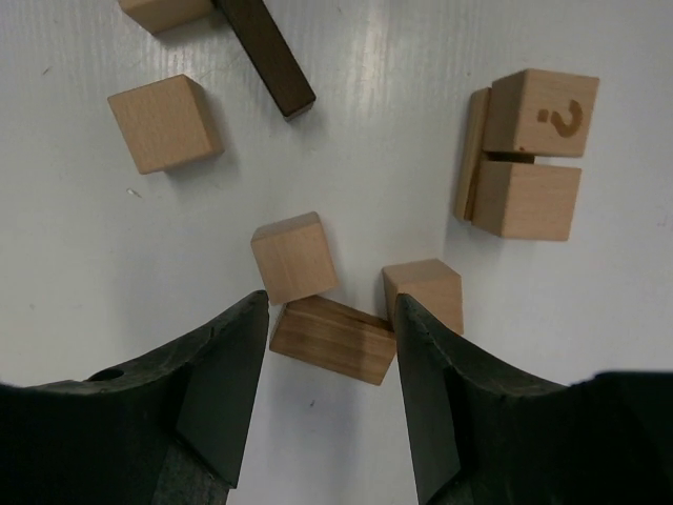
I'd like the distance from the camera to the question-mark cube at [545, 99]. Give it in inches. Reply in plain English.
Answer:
In camera coordinates, the question-mark cube at [545, 99] has a depth of 6.0 inches.
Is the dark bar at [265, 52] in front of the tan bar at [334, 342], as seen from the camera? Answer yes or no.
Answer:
yes
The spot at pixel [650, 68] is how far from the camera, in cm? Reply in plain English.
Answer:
Relative to the camera, the spot at pixel [650, 68] sits at a depth of 19.9 centimetres.
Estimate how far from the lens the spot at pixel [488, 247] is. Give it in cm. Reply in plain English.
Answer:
The spot at pixel [488, 247] appears at a camera distance of 21.2 centimetres.
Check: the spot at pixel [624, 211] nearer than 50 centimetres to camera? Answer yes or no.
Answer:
yes
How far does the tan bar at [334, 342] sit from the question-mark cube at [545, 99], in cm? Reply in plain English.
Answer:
Straight-line distance, the question-mark cube at [545, 99] to the tan bar at [334, 342]: 13.6 centimetres.
